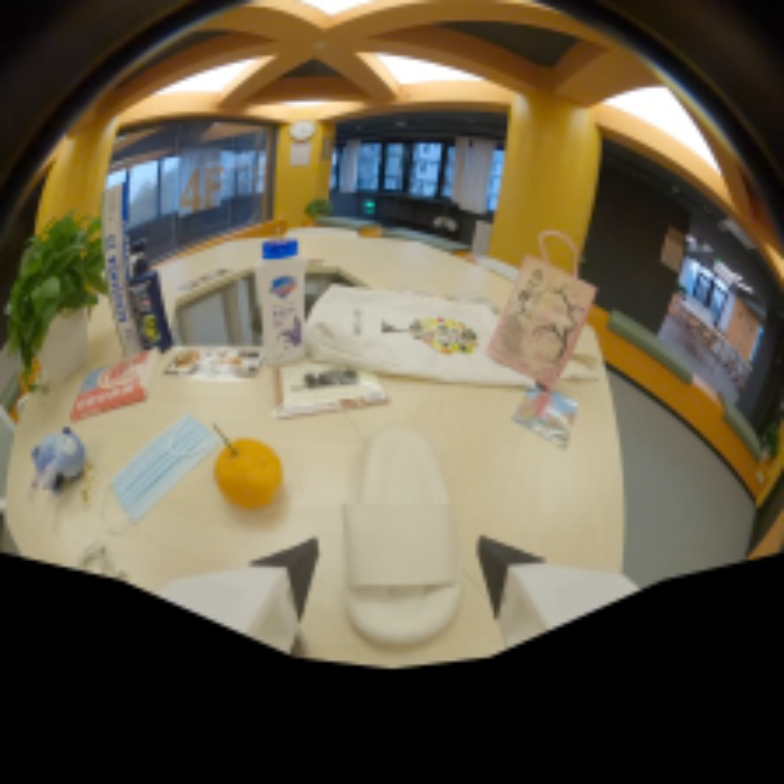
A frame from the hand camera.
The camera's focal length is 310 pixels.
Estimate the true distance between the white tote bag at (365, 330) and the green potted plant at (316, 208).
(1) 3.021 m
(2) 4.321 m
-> 2
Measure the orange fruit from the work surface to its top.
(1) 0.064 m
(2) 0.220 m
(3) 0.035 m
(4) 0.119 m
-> 1
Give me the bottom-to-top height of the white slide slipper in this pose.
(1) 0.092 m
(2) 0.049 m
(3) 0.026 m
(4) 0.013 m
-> 2
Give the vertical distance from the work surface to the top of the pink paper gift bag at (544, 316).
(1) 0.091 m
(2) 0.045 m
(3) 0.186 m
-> 3
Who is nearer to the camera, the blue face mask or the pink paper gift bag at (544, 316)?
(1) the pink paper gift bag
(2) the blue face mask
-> 2
